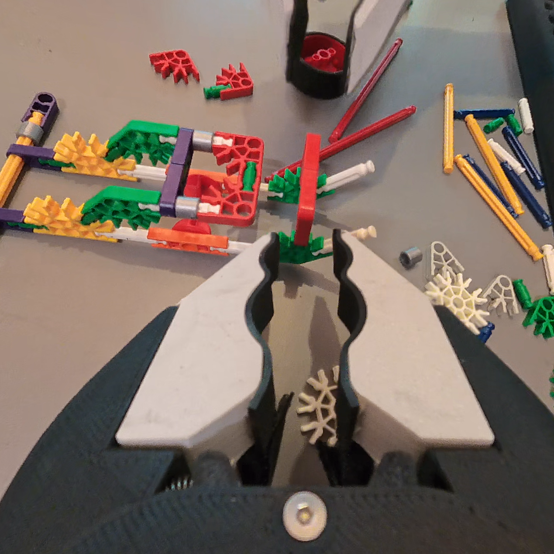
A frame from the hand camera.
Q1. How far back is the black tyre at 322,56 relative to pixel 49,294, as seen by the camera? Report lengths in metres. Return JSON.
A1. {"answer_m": 0.060}

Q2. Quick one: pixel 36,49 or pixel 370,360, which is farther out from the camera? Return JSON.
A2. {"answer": "pixel 36,49"}

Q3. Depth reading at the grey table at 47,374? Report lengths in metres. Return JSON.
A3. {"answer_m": 0.157}

